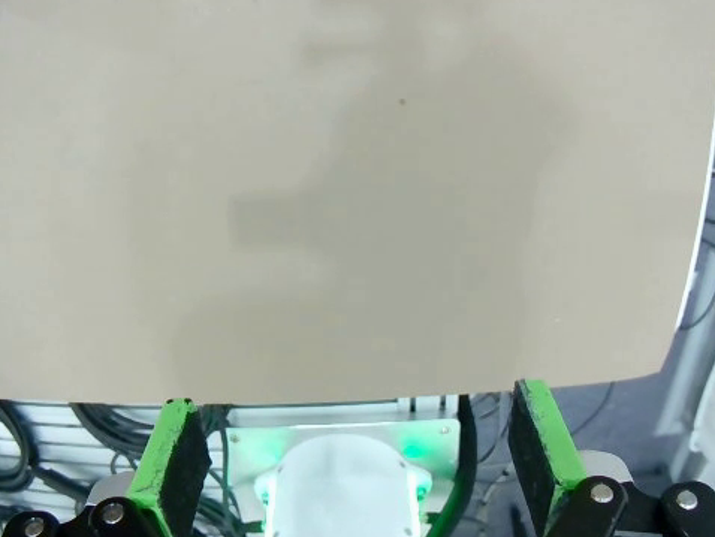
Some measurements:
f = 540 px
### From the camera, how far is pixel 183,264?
Approx. 29.4 cm.

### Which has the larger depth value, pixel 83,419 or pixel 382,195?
Pixel 83,419.

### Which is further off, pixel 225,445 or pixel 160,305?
Pixel 225,445.

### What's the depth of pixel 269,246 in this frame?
Approx. 29.0 cm.

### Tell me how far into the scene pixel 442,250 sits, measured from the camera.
Approx. 29.4 cm.

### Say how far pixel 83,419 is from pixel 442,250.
Approx. 43.9 cm.

